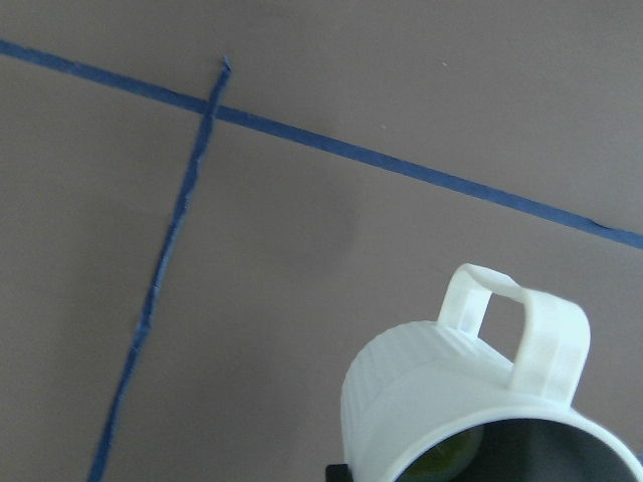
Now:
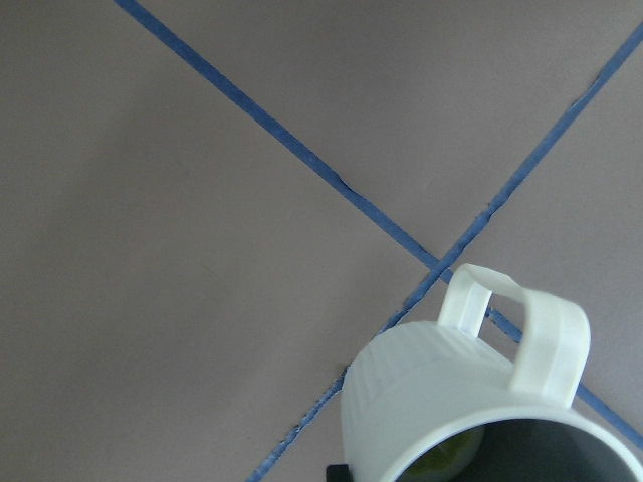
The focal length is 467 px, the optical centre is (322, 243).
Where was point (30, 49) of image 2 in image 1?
[279, 227]
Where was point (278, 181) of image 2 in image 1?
[540, 249]
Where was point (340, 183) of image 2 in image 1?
[596, 226]
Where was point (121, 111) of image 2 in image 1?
[377, 248]
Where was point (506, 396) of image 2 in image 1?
moved
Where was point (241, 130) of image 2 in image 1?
[489, 217]
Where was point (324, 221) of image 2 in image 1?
[595, 268]
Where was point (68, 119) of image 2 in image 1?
[334, 275]
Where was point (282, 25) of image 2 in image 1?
[491, 107]
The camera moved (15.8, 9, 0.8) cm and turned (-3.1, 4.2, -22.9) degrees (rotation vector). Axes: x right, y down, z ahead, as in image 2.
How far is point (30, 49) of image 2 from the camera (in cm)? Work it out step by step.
Match in image 1: (279, 227)
Lens distortion: small
Without the rotation = (279, 227) rotated by (3.1, -4.2, 22.9) degrees = (260, 180)
Shift in x = 260 - 30 = 230 px
Pixels from centre = 260 - 322 = -62 px
Depth = (focal length * move right - pixels from centre * move ahead) / shift = (467 * 15.8 - (-62) * 0.8) / 230 = (7378.6 - (-49.6)) / 230 = 7428.2 / 230 = 32.3 cm
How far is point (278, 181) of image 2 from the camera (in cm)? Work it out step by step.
Match in image 1: (540, 249)
Lens distortion: small
Without the rotation = (540, 249) rotated by (3.1, -4.2, 22.9) degrees = (486, 300)
Shift in x = 486 - 278 = 208 px
Pixels from centre = 486 - 322 = 164 px
Depth = (focal length * move right - pixels from centre * move ahead) / shift = (467 * 15.8 - 164 * 0.8) / 208 = (7378.6 - 131.2) / 208 = 7247.4 / 208 = 34.8 cm
